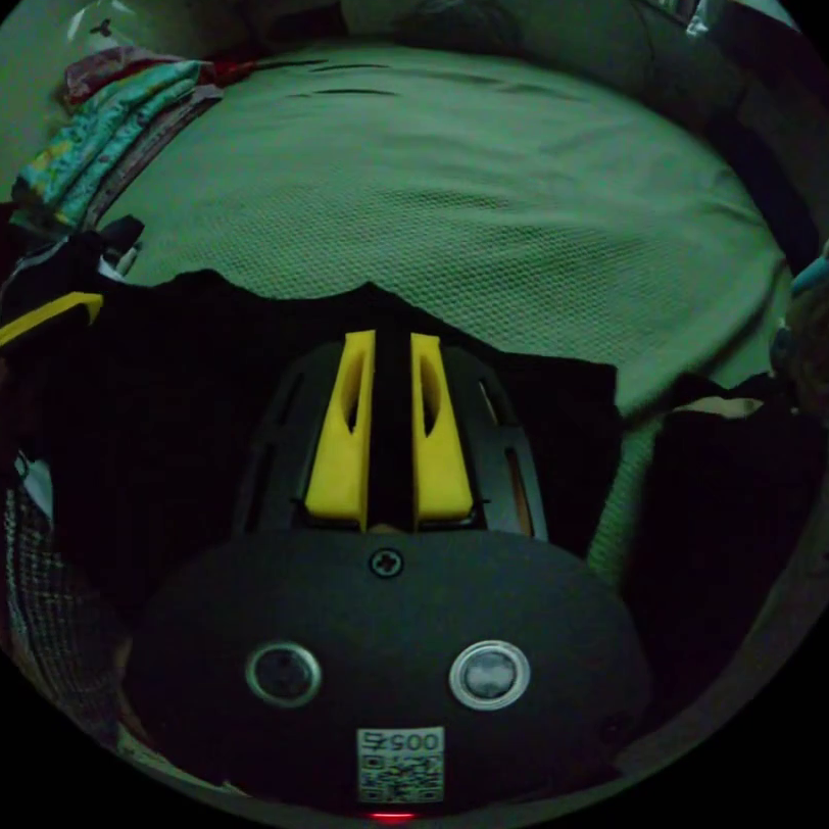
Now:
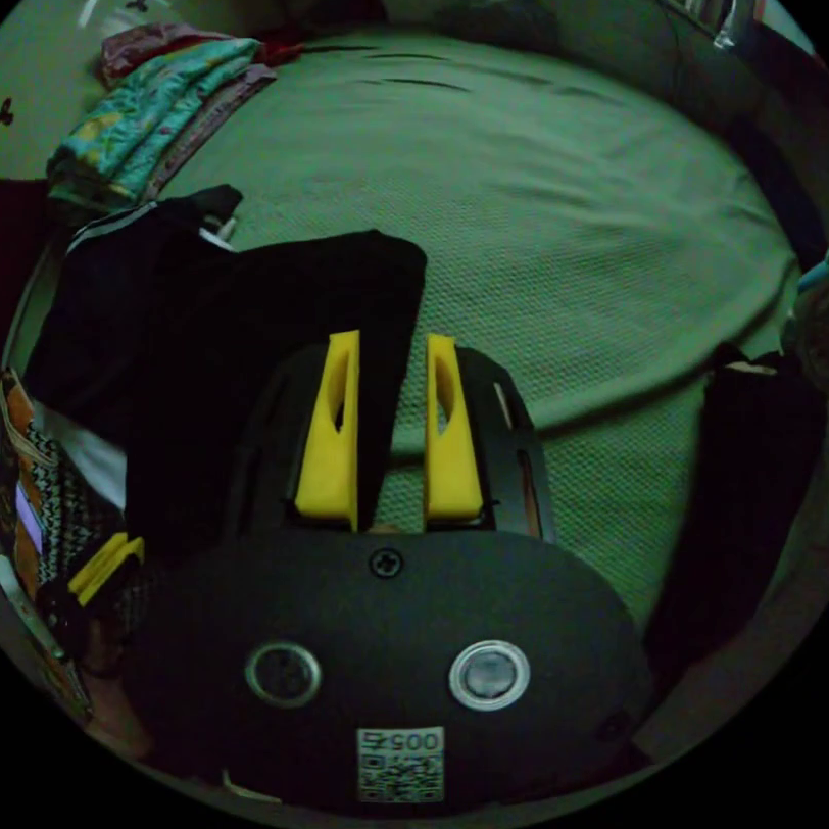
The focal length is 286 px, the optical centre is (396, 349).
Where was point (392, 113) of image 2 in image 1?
[303, 128]
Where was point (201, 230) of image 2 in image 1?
[101, 262]
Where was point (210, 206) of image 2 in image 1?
[111, 238]
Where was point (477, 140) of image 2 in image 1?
[378, 146]
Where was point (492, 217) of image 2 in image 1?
[364, 229]
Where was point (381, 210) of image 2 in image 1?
[252, 232]
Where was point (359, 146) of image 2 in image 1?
[259, 166]
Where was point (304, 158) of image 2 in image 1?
[209, 182]
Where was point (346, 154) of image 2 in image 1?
[244, 175]
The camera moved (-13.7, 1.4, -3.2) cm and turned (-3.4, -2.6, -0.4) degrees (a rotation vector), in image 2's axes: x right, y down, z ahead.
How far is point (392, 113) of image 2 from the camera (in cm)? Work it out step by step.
In image 1: (303, 128)
Lens distortion: too large to triangulate
Estimated depth ≈ 42.4 cm
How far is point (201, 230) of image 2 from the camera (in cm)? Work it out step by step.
In image 1: (101, 262)
Lens distortion: too large to triangulate
Estimated depth ≈ 28.7 cm
